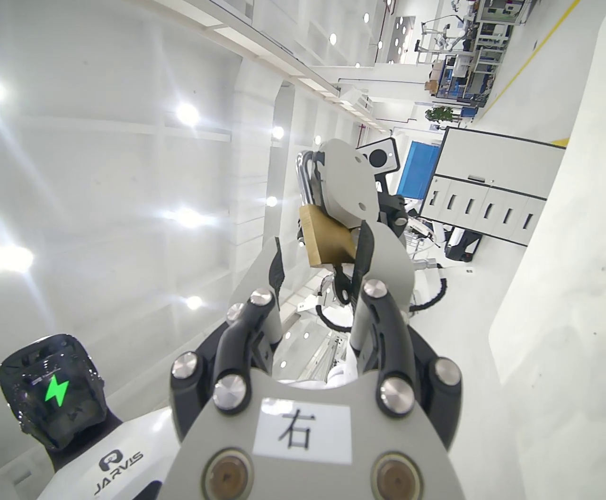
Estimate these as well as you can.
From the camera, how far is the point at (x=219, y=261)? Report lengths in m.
It's roughly 3.39m from the lens.
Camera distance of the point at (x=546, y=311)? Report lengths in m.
Estimated at 0.29m.
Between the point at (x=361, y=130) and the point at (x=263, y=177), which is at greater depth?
The point at (x=361, y=130), I'd say.
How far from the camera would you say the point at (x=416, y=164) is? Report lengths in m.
Looks like 1.57m.
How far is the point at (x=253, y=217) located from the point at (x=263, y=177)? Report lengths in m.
Somewhere around 0.65m.
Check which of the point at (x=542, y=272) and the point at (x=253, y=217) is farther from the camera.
It would be the point at (x=253, y=217).
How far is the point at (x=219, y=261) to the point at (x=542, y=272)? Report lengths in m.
Roughly 3.49m.
